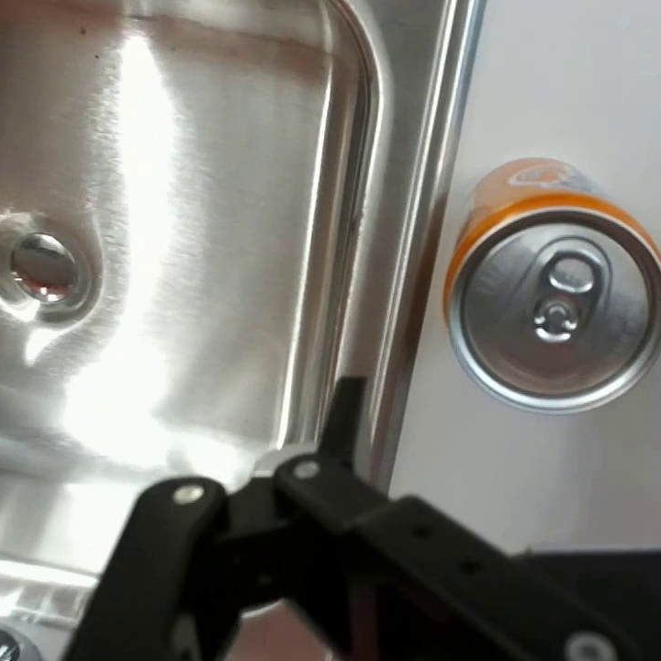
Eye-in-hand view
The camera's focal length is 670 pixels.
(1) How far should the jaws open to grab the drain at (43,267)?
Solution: 1.7 inches.
